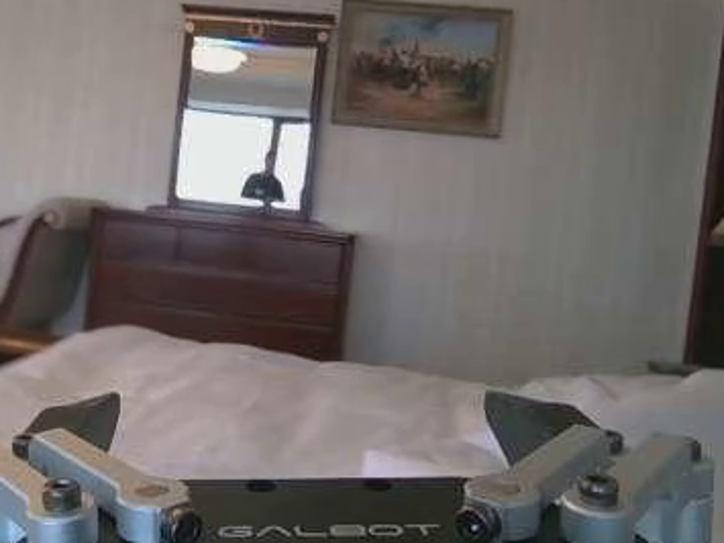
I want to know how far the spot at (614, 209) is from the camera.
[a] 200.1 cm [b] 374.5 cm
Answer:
[b]
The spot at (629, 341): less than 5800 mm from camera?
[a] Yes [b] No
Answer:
[a]
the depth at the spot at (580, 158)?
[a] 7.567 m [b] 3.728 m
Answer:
[b]
